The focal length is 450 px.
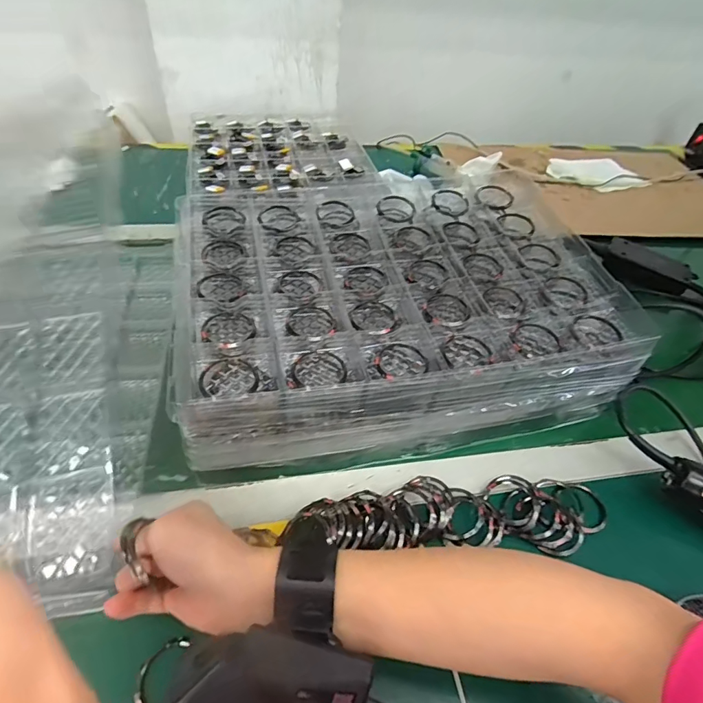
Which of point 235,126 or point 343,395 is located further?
point 235,126

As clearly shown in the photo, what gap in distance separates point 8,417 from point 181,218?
0.823 ft

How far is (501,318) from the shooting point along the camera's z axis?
17.74 inches

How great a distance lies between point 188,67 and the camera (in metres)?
1.268

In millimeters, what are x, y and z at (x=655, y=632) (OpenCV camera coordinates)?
(157, 145, 233)

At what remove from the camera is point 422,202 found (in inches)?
22.11

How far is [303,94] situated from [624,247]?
3.589ft

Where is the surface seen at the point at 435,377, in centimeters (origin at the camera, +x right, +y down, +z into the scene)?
(7.4, 2.3, 39.7)

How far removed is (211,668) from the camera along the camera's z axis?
190mm

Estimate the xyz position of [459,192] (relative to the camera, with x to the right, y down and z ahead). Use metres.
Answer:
(0.139, -0.205, 0.581)

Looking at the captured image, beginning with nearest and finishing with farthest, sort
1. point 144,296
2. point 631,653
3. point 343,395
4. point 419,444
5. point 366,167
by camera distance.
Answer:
point 631,653
point 343,395
point 419,444
point 144,296
point 366,167

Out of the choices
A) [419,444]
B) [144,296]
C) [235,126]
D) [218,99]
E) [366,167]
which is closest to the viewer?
[419,444]

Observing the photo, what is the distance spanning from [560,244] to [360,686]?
486mm

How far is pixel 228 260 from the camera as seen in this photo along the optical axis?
480mm

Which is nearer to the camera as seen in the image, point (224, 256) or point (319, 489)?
point (319, 489)

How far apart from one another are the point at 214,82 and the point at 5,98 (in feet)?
3.117

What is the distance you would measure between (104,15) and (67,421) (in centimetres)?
161.0

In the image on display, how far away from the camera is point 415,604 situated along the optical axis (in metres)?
0.263

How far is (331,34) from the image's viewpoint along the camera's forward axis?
1288mm

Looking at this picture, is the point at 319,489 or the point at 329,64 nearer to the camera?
the point at 319,489

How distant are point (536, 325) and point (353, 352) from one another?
0.617 ft

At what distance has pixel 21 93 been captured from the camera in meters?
1.660

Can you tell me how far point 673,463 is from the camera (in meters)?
0.406
